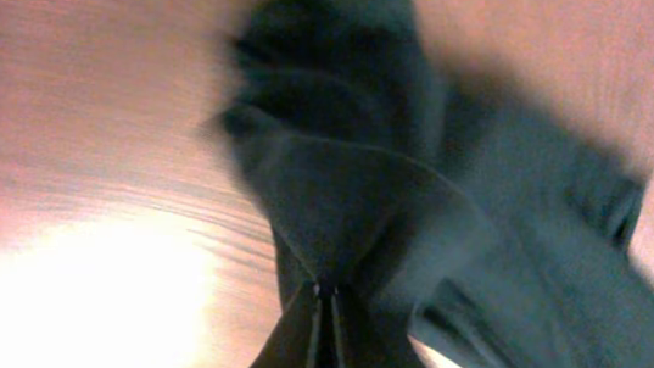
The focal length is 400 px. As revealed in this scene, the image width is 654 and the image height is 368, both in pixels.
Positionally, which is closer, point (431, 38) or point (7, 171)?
point (431, 38)

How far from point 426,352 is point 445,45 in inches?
7.76

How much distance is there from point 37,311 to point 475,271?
37.5 cm

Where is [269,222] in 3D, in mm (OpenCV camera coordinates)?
(-41, 28, 286)

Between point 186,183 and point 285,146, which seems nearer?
point 285,146

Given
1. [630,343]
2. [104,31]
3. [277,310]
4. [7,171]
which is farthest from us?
[7,171]

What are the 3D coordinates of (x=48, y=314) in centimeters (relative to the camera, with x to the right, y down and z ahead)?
(-24.9, 11.7, 35.0)

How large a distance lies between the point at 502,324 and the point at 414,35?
18.9 centimetres

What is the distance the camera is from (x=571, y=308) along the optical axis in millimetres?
234

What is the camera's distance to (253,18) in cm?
27.9

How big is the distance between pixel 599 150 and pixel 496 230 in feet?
0.243

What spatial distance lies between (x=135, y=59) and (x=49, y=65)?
9.0 cm

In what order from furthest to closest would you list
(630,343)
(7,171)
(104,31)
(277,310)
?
(7,171) → (104,31) → (277,310) → (630,343)

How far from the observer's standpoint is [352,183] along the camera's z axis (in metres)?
0.268

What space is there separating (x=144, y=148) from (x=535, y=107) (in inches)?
11.03

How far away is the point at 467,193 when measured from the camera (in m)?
0.245

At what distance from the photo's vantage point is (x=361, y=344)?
0.064m

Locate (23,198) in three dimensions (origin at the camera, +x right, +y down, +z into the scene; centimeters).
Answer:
(-27.1, 1.2, 34.9)

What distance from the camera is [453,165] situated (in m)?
0.248

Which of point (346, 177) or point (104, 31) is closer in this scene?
point (346, 177)

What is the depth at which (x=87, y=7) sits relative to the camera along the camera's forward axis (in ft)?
1.042

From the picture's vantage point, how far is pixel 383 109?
0.260 m

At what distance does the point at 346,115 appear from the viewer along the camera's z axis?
0.878ft
